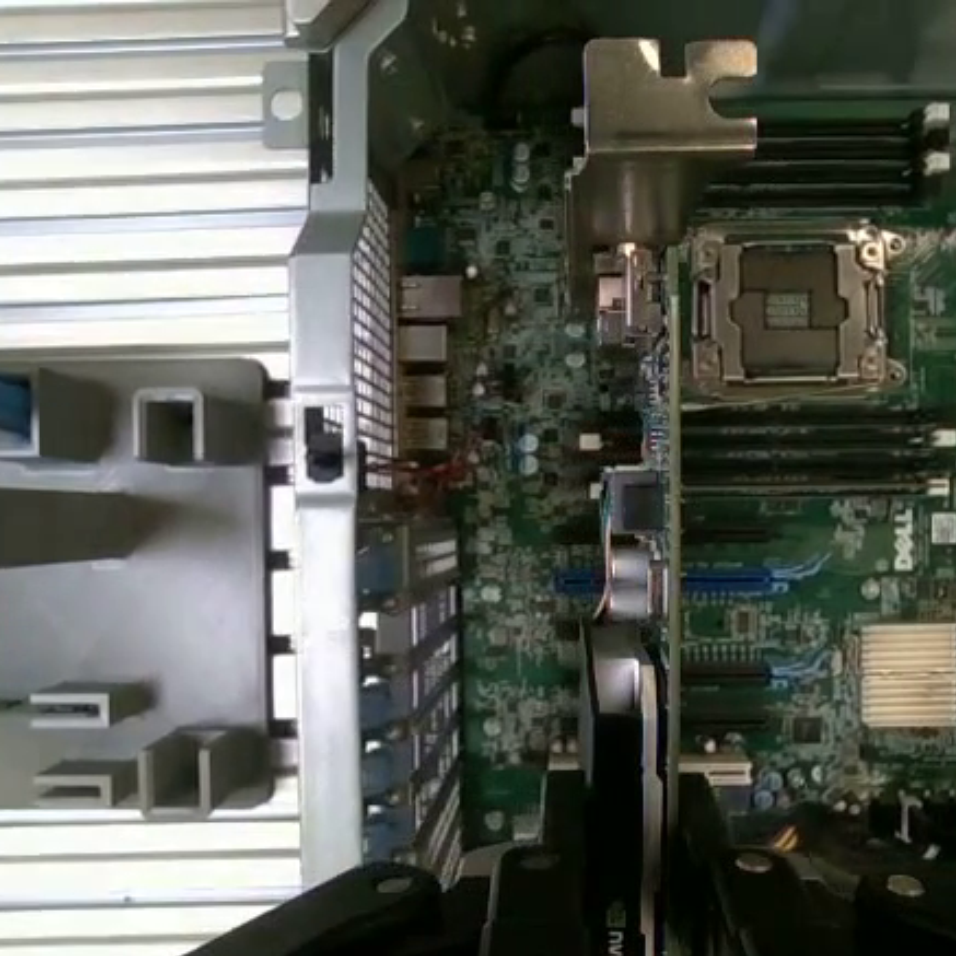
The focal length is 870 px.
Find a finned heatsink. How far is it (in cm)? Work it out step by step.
Position in the image: (913, 668)
Endpoints: (913, 624), (913, 729)
Apparent size = 729 - 624 = 105 px
Actual size ~ 4.5 cm
Depth = focal length * actual size / apparent size = 870 * 4.5 / 105 = 37.3 cm
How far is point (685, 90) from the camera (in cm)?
13.6
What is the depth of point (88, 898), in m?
0.406
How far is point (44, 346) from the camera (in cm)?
39.9
